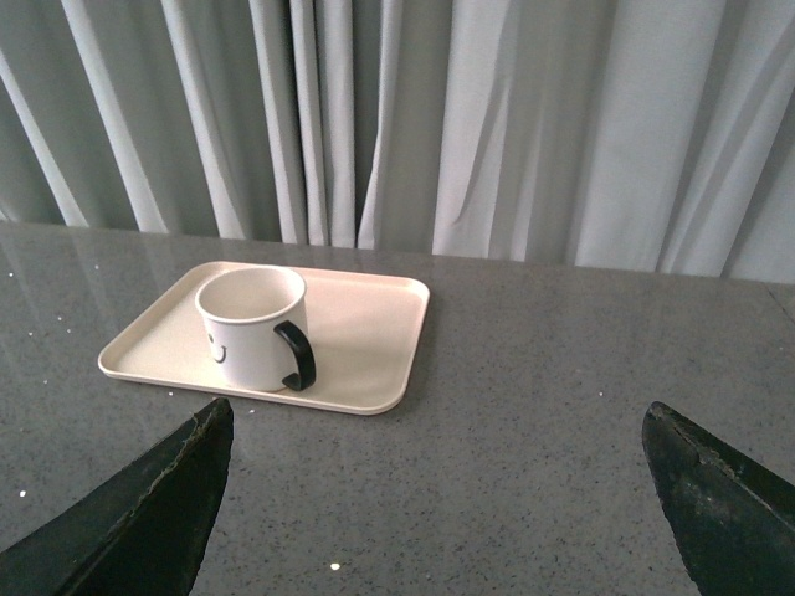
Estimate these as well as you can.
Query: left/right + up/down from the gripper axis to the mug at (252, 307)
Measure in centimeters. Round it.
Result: 15 cm left / 18 cm down
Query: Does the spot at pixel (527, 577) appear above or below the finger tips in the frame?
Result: below
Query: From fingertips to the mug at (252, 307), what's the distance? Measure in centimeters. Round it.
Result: 41 cm
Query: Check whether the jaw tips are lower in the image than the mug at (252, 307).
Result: yes
